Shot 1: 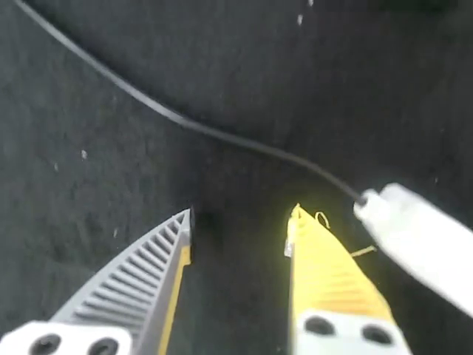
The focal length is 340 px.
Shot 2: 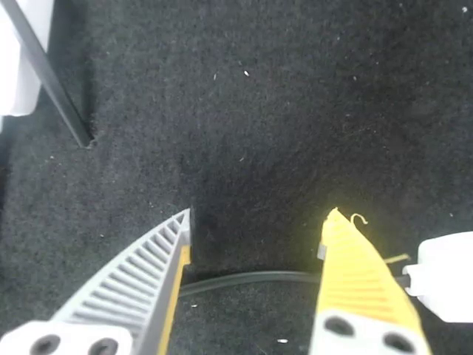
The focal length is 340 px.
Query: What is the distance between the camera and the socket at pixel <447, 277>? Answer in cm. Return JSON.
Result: {"answer_cm": 12}
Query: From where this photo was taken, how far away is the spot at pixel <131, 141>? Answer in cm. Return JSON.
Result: {"answer_cm": 12}
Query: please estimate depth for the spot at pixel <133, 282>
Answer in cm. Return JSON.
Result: {"answer_cm": 9}
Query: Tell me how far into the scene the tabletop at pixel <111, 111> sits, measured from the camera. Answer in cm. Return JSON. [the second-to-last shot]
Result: {"answer_cm": 12}
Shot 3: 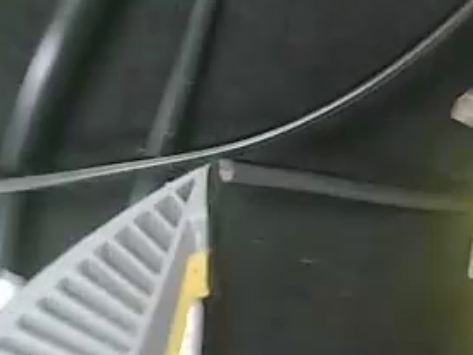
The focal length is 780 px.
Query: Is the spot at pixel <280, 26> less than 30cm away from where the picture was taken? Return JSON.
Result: {"answer": true}
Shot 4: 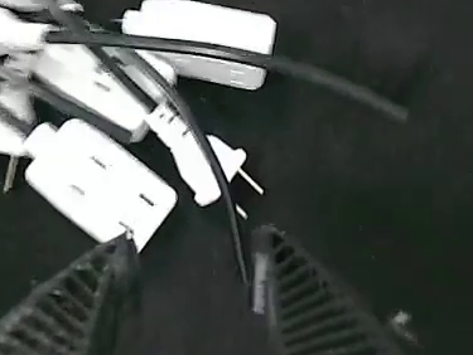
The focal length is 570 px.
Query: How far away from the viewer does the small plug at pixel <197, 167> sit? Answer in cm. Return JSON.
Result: {"answer_cm": 21}
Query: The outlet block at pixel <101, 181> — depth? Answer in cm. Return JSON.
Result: {"answer_cm": 20}
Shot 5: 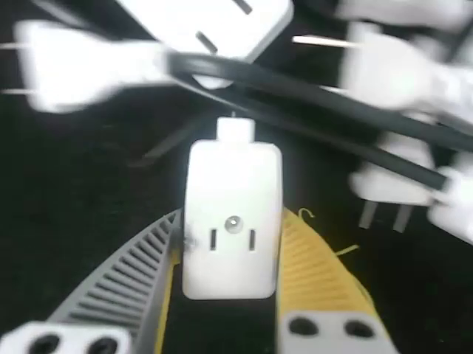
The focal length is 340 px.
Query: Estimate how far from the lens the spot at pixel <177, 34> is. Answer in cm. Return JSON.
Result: {"answer_cm": 11}
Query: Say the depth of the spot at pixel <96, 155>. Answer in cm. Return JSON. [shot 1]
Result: {"answer_cm": 12}
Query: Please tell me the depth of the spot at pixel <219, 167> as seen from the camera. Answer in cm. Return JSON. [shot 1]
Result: {"answer_cm": 12}
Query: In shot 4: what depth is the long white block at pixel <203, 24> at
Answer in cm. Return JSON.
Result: {"answer_cm": 21}
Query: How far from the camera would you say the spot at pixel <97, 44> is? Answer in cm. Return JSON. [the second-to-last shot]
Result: {"answer_cm": 20}
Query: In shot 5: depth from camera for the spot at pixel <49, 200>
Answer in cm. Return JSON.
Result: {"answer_cm": 12}
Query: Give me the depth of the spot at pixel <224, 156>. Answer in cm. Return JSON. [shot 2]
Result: {"answer_cm": 13}
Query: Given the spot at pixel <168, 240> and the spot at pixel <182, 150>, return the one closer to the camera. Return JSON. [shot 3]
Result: {"answer": "spot at pixel <168, 240>"}
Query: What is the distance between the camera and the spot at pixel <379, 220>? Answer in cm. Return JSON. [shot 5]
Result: {"answer_cm": 13}
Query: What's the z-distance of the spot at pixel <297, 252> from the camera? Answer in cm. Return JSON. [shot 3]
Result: {"answer_cm": 18}
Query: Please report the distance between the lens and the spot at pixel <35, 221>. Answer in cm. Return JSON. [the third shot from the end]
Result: {"answer_cm": 17}
